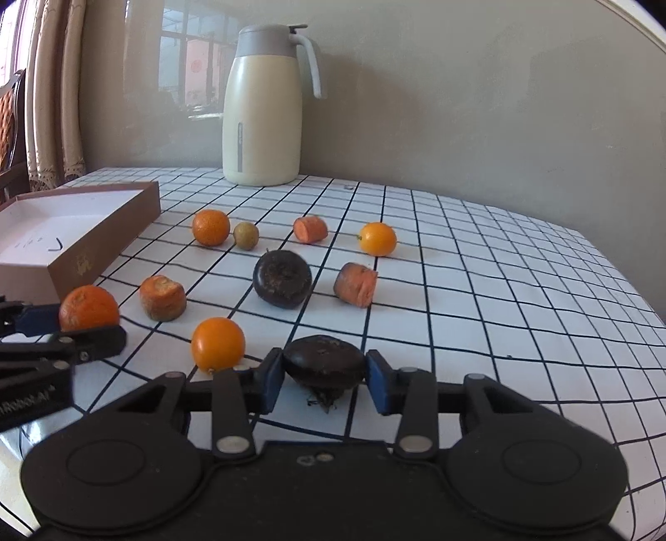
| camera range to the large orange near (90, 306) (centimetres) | 14.5 |
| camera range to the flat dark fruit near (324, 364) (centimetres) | 12.7 |
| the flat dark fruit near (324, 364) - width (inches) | 1.3 |
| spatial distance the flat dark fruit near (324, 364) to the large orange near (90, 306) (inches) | 5.6 |
